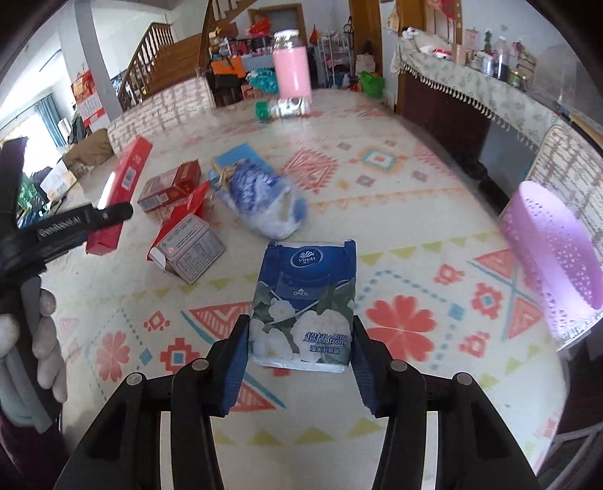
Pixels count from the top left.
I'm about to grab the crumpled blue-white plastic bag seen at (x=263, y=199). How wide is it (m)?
approx. 0.054 m
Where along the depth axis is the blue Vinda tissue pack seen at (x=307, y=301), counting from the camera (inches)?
approx. 4.3 in
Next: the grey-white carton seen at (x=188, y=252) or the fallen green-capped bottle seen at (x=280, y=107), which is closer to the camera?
the grey-white carton
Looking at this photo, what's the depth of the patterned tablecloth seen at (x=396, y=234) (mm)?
approx. 190 mm
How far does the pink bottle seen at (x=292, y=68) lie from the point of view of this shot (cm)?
approx. 34.1 cm
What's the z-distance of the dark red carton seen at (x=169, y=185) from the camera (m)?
approx. 0.254 m
